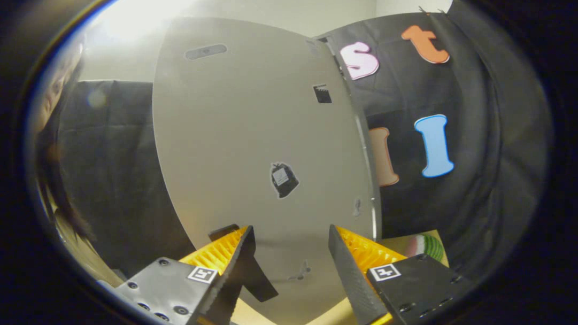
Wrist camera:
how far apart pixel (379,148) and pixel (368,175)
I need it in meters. About 0.474 m
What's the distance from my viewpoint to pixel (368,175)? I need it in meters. About 0.354 m
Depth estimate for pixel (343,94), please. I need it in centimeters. About 33.0 cm
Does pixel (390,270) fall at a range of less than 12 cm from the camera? Yes
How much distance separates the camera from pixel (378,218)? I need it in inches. About 14.3 in
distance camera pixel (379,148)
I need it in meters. About 0.740 m
